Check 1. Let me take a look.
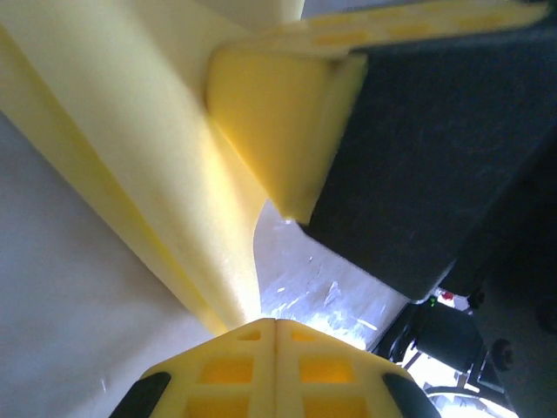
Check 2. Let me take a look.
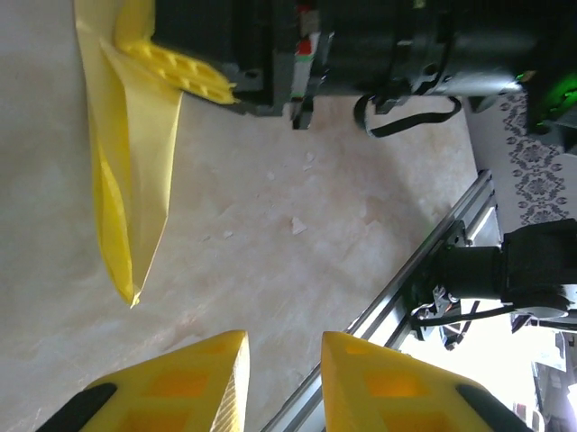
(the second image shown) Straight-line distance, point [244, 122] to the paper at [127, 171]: 93 mm.
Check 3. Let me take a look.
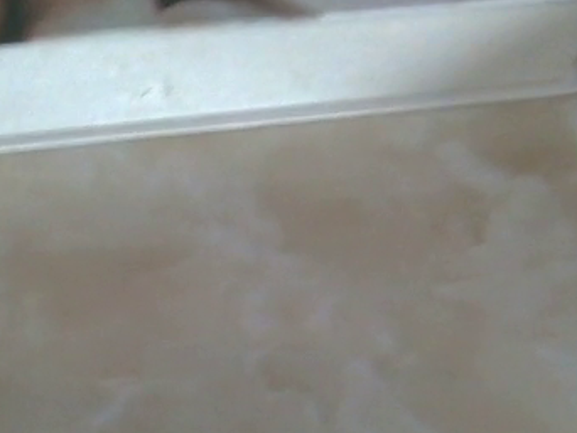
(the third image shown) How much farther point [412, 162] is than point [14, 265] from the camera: 42 mm.
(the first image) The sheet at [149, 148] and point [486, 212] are 68 mm apart.
